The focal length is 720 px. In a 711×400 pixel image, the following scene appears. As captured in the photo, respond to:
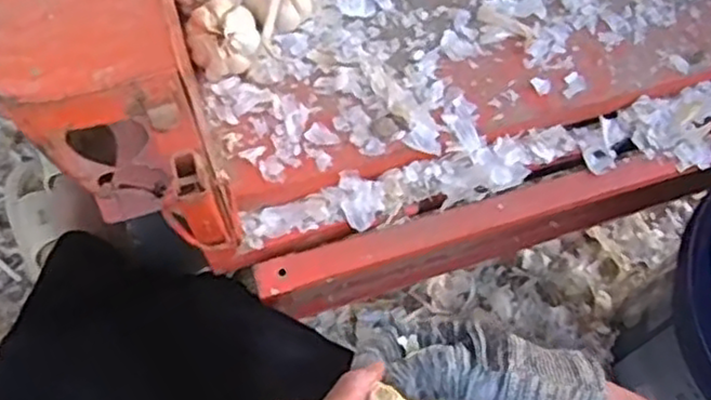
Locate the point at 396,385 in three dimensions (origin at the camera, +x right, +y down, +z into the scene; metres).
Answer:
(0.021, 0.089, 0.352)

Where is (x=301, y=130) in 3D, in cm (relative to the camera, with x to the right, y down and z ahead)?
(-4.1, -5.7, 57.7)

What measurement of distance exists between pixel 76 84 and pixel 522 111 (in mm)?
351

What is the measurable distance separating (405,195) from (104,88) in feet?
0.88

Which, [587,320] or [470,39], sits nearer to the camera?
[470,39]

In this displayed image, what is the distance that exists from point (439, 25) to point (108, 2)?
1.058 ft

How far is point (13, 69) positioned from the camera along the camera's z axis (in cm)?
37.5

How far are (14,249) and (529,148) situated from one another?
0.71 metres

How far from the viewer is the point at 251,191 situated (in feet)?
1.81

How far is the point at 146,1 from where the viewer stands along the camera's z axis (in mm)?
396

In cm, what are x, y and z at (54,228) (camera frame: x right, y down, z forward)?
(-36.8, 3.3, 92.1)

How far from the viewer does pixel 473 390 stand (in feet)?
1.16

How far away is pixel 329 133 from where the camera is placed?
573 mm

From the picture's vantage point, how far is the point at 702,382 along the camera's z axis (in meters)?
0.63

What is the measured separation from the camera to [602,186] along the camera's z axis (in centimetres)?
59.5

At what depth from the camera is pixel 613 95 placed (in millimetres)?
599

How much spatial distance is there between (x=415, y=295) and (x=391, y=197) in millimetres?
386

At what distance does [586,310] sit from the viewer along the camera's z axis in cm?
91.4

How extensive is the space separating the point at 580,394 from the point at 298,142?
303mm
